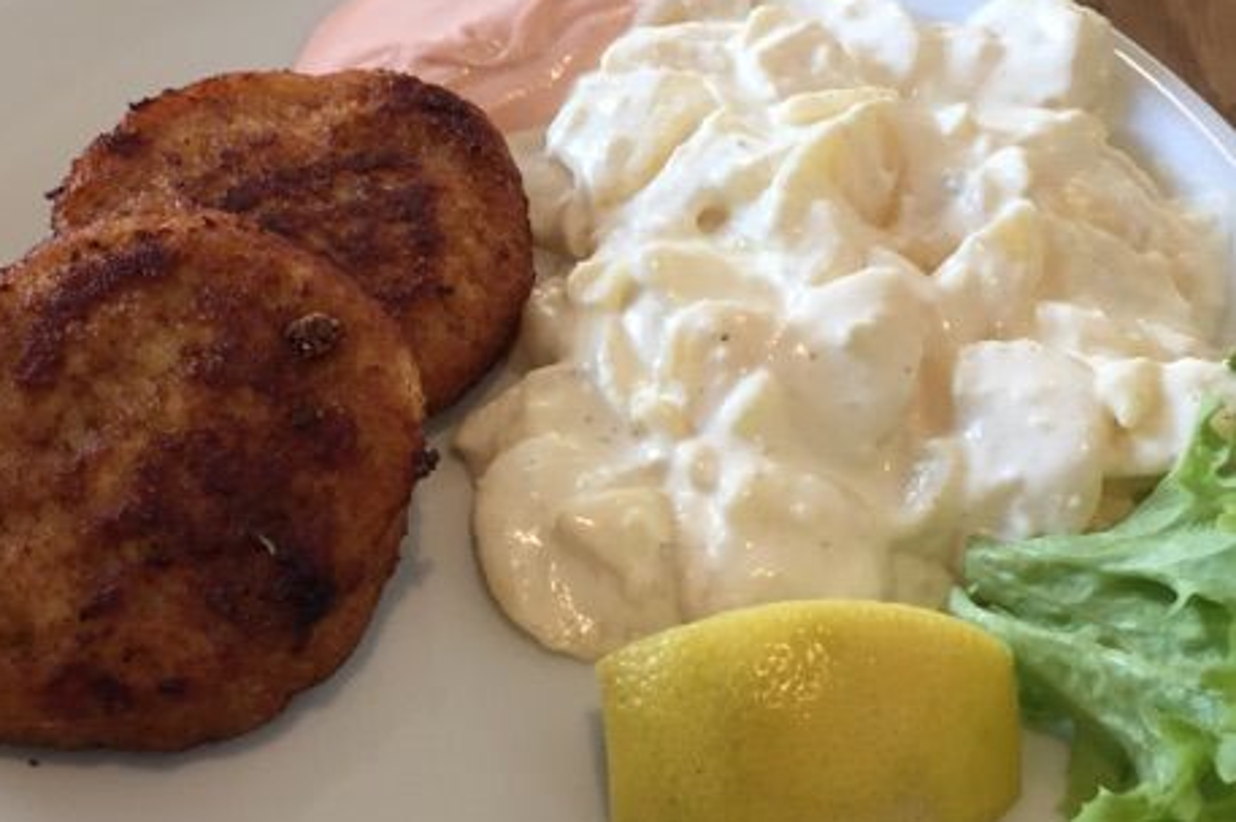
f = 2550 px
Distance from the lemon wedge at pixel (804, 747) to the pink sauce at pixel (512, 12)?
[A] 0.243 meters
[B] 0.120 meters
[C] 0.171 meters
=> [C] 0.171 meters
